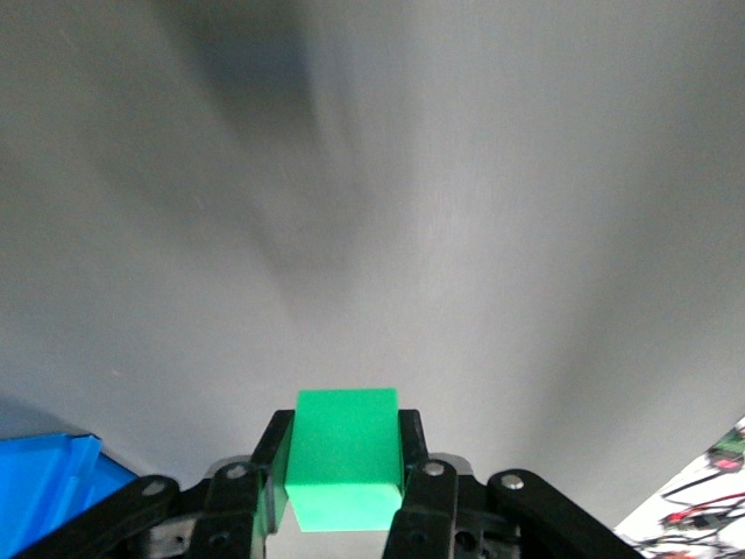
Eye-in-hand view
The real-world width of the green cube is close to 3.4 centimetres.
